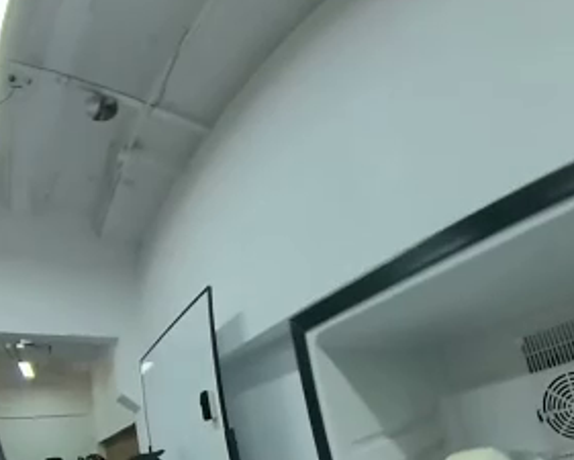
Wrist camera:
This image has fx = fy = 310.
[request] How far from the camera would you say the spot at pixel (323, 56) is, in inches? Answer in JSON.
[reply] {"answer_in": 54.5}
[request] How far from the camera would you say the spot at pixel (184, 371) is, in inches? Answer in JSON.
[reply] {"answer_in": 53.2}
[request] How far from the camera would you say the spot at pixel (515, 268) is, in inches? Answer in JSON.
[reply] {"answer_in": 7.2}
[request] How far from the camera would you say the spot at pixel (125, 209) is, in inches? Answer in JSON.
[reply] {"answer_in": 113.3}
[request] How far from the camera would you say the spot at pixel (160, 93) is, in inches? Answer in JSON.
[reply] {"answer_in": 78.8}
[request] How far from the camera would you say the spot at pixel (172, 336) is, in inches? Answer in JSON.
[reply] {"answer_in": 60.9}
